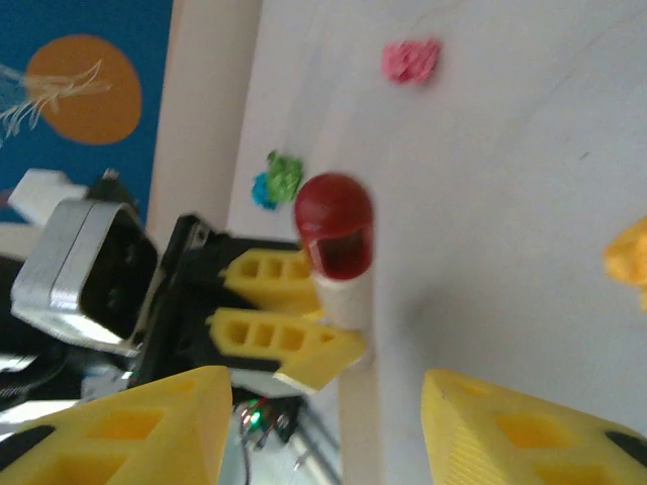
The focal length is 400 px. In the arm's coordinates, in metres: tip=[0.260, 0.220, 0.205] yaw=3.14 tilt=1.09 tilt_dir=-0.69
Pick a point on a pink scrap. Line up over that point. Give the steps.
Pink scrap: pixel (409, 61)
Where the gripper would land: (644, 339)
Gap right in the image ≈ -0.130 m
Gap up in the image ≈ 0.210 m
Image right, in the arm's axes = (cos(yaw), sin(yaw)) = (cos(3.14), sin(3.14)) = (-1.000, 0.002)
Image up, in the arm's axes = (-sin(yaw), cos(yaw)) = (-0.002, -1.000)
Move = gap right · image right + gap up · image up = -0.130 · (-1.000, 0.002) + 0.210 · (-0.002, -1.000) = (0.130, -0.210) m
New position = tip + move = (0.260, 0.220) + (0.130, -0.210) = (0.390, 0.010) m
Length of the move = √(0.130² + (-0.210)²) = 0.247 m
Lined up to begin with (within 0.02 m)? 0.247 ≥ 0.02, so no
